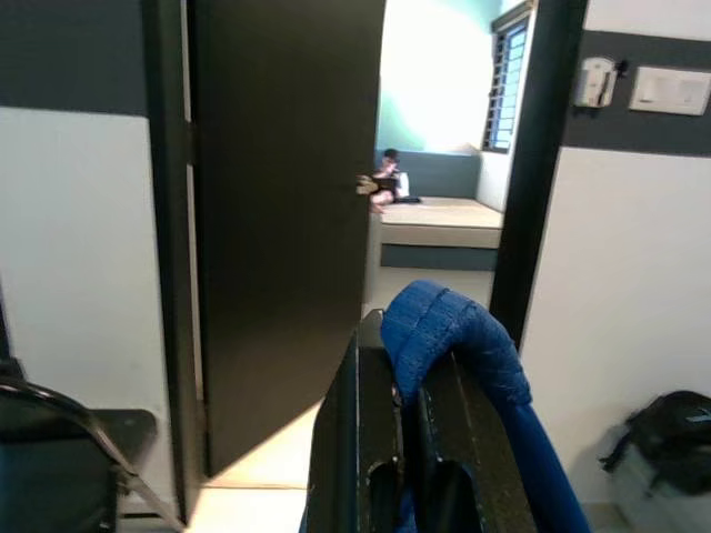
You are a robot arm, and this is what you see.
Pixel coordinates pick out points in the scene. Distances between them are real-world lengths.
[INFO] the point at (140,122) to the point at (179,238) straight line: 0.23 m
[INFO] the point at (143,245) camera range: 0.87 m
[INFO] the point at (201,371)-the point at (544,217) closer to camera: The point at (544,217)
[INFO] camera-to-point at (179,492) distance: 1.04 m
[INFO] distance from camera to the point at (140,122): 0.80 m
